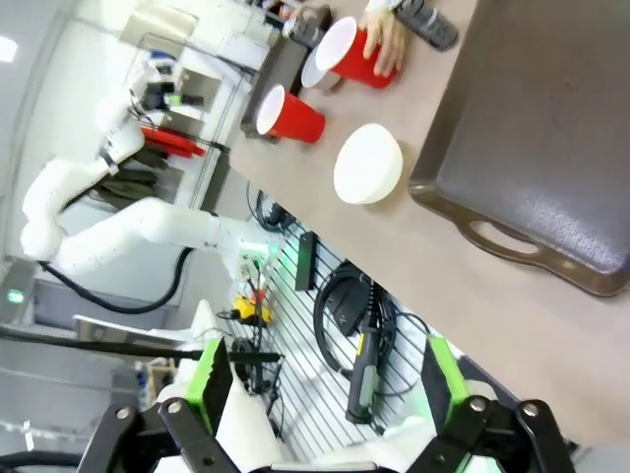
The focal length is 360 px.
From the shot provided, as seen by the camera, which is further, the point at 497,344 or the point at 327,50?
the point at 327,50

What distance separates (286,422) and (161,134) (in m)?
3.61

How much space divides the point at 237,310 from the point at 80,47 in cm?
397.3

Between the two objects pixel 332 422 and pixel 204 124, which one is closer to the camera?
pixel 332 422

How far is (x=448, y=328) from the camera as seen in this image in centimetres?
37.1

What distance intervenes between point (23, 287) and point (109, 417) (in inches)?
168.41

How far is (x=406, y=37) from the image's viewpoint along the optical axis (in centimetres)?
52.0

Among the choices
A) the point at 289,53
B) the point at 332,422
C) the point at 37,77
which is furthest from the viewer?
the point at 37,77

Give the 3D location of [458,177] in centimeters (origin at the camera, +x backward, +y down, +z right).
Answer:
(-39.6, -7.9, 16.3)

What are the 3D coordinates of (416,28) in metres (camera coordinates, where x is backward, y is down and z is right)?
(-0.412, -0.294, 0.131)

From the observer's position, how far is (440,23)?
405 millimetres

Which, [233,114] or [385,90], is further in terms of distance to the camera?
[233,114]

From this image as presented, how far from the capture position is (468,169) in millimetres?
385

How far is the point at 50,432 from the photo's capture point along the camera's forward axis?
2.44 metres

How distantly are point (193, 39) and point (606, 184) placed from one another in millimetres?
4354

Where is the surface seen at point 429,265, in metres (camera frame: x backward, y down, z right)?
(-0.411, 0.025, 0.130)

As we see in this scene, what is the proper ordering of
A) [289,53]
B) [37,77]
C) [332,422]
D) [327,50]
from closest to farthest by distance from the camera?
[327,50] → [332,422] → [289,53] → [37,77]

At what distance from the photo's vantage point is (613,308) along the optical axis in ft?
0.75

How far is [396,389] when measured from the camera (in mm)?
584

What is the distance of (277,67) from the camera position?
925 millimetres

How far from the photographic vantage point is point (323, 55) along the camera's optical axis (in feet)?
1.69

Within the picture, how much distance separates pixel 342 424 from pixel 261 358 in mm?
219

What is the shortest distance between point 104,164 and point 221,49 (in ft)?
11.41
